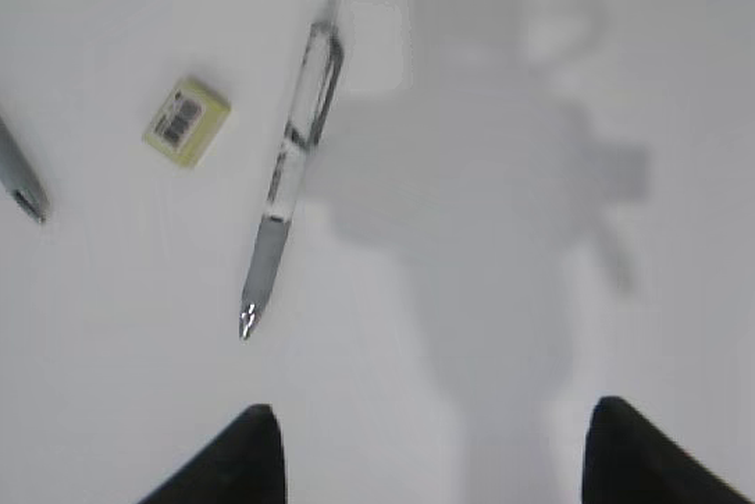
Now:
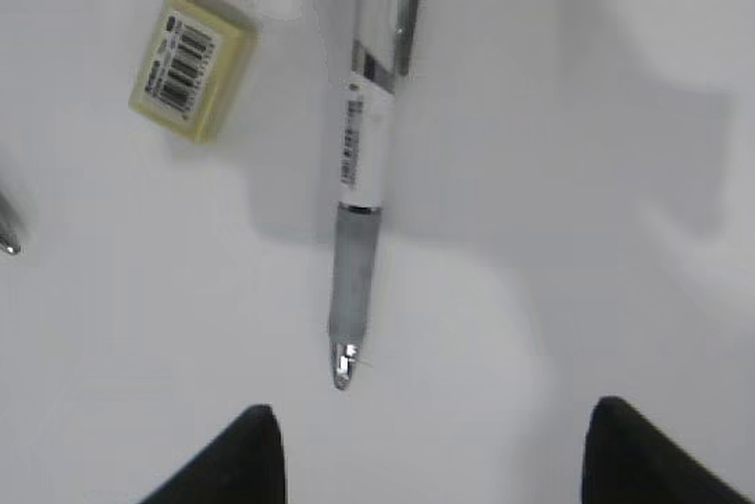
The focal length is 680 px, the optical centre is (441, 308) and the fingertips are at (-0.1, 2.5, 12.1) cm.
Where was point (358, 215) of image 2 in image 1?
[274, 223]
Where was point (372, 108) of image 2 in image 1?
[291, 158]
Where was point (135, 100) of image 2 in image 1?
[146, 136]
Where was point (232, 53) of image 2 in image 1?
[213, 117]
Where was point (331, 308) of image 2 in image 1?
[247, 279]
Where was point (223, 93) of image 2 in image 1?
[202, 140]
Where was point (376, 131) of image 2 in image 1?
[292, 172]
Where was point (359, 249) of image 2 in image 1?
[272, 245]
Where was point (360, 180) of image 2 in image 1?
[278, 201]
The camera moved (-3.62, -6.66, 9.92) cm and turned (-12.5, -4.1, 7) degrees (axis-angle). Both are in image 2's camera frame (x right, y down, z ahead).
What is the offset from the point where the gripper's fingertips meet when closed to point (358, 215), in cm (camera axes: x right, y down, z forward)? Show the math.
Match in image 1: (274, 223)
Lens distortion: small
Corrected for the turn = (274, 223) rotated by (12.5, 4.1, -7) degrees = (299, 88)
Disparity in y = 88 - 215 = -127 px
Pixels from centre = 88 - 308 = -220 px
Depth = (focal length × move down - pixels from centre × move ahead) / disparity = (680 × (-6.66) - (-220) × 9.92) / (-127) = (-4528.8 - (-2182.4)) / (-127) = -2346.4 / (-127) = 18.5 cm
Right of the camera = (x - centre x) × depth / focal length = (358 - 441) × 18.5 / 680 = -2.3 cm
Down from the camera = (y - centre y) × depth / focal length = (215 - 308) × 18.5 / 680 = -2.5 cm
From the fingertips = (right, down, depth) - fingertips = (-2.3, -2.5, 18.5) - (-0.1, 2.5, 12.1) = (-2.2, -5.0, 6.4) cm
Between the fingers? no
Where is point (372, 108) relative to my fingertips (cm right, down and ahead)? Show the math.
Match in image 1: (291, 158)
Lens distortion: small
Corrected for the turn = (291, 158) rotated by (12.5, 4.1, -7) degrees = (305, 14)
Disparity in y = 14 - 108 = -94 px
Pixels from centre = 14 - 308 = -294 px
Depth = (focal length × move down - pixels from centre × move ahead) / disparity = (680 × (-6.66) - (-294) × 9.92) / (-94) = (-4528.8 - (-2916.48)) / (-94) = -1612.32 / (-94) = 17.2 cm
Right of the camera = (x - centre x) × depth / focal length = (372 - 441) × 17.2 / 680 = -1.7 cm
Down from the camera = (y - centre y) × depth / focal length = (108 - 308) × 17.2 / 680 = -5.1 cm
From the fingertips = (right, down, depth) - fingertips = (-1.7, -5.1, 17.2) - (-0.1, 2.5, 12.1) = (-1.6, -7.6, 5.1) cm
Between the fingers? no
